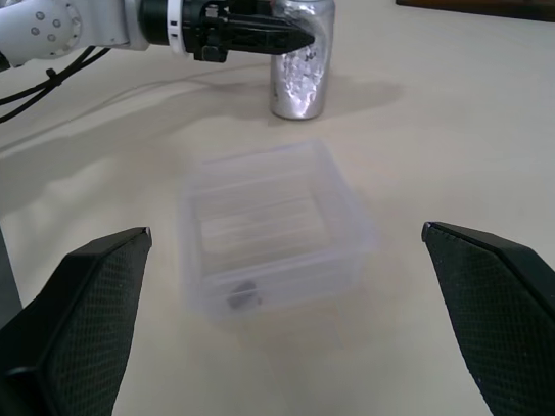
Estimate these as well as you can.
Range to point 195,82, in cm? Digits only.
44.4
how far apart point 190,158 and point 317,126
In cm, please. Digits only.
11.9
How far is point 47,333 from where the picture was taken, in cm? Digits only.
5.7
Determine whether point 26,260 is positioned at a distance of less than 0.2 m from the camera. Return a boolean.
false
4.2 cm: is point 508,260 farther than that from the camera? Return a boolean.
true
